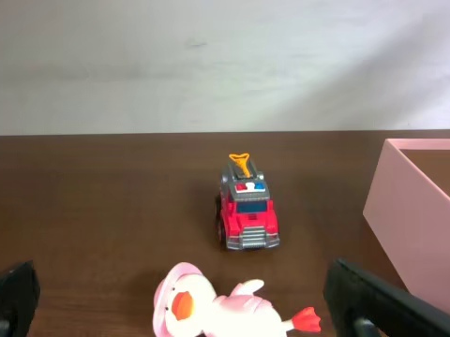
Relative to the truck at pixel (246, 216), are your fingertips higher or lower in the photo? In the photo, the fingertips appear lower than the truck at pixel (246, 216).
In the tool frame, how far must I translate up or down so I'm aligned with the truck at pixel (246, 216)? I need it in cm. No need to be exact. In the tool frame, the vertical correction needed to align with the truck at pixel (246, 216) is 12 centimeters down.
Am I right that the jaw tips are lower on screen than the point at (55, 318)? No.
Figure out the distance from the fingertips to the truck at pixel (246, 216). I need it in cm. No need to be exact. The straight-line distance between the gripper tips and the truck at pixel (246, 216) is 24 centimeters.
